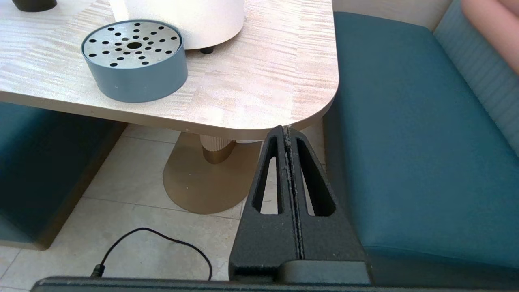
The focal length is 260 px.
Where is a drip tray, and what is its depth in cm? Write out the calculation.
Position in the image: (134, 60)
Edge pixels: (89, 67), (184, 54)
Span in pixels = sqrt((184 - 89)^2 + (67 - 54)^2) = 96 px
True span: about 11.1 cm
Distance from the camera = focal length * true span / span in pixels = 260 * 11.1 / 96 = 30.1 cm
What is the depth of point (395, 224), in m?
0.586
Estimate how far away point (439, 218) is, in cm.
60.6
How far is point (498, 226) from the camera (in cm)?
60.6
